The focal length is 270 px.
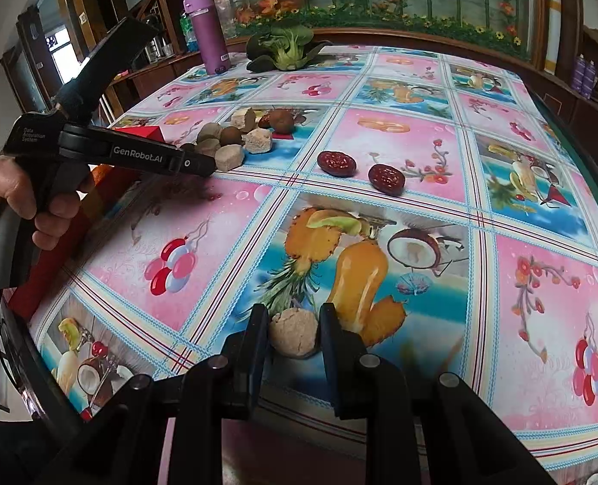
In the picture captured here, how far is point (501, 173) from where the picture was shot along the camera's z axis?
184 millimetres

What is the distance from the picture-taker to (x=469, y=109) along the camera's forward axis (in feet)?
0.878

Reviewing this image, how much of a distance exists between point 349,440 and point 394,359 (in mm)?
44

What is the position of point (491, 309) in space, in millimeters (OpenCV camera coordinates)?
(108, 37, 116)

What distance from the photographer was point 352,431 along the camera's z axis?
90 millimetres

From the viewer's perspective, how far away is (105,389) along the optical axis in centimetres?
10.7

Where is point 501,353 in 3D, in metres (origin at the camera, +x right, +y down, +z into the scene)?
(0.106, 0.058, 0.099)

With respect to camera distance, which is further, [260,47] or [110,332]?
[260,47]

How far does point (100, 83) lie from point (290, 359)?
191mm

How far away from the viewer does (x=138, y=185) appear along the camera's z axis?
0.237 m

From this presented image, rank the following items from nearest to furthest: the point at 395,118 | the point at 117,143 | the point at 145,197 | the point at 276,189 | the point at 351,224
the point at 117,143
the point at 351,224
the point at 276,189
the point at 145,197
the point at 395,118

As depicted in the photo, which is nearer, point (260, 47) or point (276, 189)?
point (276, 189)

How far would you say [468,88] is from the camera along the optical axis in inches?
12.55

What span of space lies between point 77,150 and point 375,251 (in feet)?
0.599

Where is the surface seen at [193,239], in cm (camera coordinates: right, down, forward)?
(-7.4, -0.2, 17.6)

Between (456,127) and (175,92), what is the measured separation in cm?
53.0

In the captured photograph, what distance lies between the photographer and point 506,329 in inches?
4.19

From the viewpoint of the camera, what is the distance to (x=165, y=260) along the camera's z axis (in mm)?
166

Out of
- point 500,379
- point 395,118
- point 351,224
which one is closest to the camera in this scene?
point 500,379

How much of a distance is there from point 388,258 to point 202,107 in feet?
1.177

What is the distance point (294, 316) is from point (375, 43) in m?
1.313

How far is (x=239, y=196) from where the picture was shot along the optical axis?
19.8cm

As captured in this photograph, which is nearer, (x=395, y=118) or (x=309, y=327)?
(x=309, y=327)
